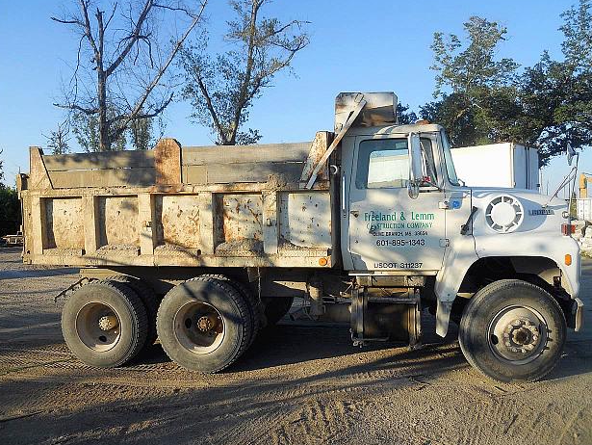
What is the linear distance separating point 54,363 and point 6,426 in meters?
1.99

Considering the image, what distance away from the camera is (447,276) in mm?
5882

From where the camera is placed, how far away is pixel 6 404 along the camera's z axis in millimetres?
5416

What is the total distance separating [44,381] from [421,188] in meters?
4.94

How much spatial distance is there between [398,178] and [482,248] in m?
1.24

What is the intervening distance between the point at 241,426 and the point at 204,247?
7.41ft

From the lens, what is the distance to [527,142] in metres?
23.4

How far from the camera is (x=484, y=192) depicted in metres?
5.94

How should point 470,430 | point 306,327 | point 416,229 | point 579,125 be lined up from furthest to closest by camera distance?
point 579,125, point 306,327, point 416,229, point 470,430

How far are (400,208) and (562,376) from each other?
2634 mm

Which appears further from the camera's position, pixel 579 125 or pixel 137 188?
pixel 579 125

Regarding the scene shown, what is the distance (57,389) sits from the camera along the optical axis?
19.1 ft

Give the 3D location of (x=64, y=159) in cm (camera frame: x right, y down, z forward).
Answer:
(-305, -83, 679)

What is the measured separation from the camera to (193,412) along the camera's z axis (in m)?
5.05

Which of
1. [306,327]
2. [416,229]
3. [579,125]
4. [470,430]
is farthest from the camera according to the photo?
[579,125]

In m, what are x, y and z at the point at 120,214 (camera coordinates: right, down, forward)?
(-2.21, -0.10, 6.52)

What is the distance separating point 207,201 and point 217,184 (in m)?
0.24

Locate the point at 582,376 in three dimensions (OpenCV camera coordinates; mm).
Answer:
(3256, 1742, 5819)

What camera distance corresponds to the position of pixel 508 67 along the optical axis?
24.2 meters

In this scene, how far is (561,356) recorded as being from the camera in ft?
20.5

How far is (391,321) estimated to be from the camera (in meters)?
6.03

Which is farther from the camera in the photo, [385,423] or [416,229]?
[416,229]

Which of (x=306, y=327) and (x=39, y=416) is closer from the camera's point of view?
(x=39, y=416)
